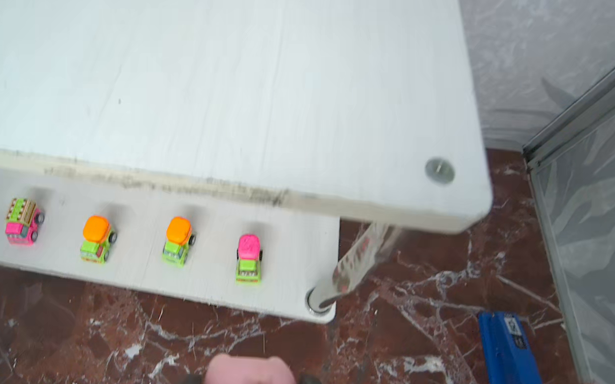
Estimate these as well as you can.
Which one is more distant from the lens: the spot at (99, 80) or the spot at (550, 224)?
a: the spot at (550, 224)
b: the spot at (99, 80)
a
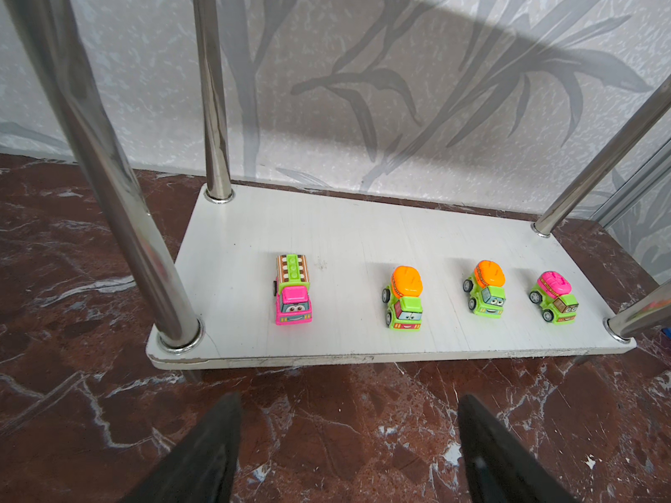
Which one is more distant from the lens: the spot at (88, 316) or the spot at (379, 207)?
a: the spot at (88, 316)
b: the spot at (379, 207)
b
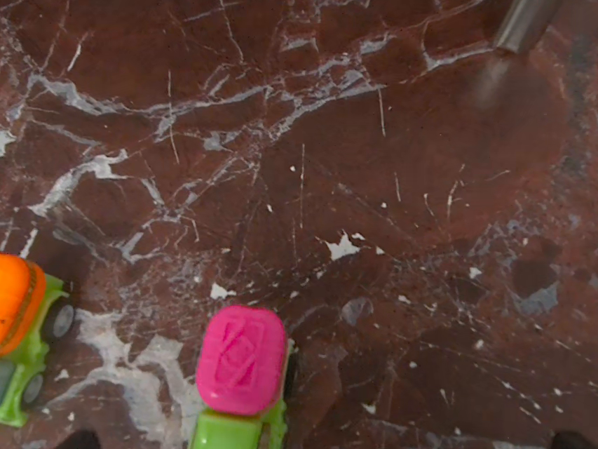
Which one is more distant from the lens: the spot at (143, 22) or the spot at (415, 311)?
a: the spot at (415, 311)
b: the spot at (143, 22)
b
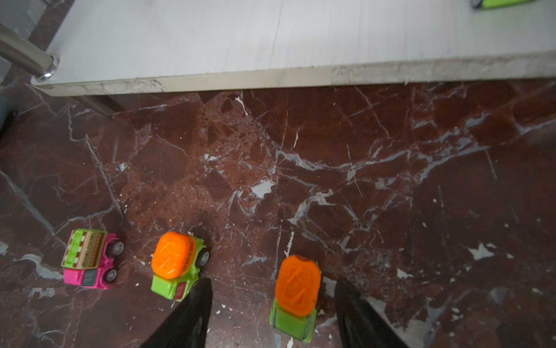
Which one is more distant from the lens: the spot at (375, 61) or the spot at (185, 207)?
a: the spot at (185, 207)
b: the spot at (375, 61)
a
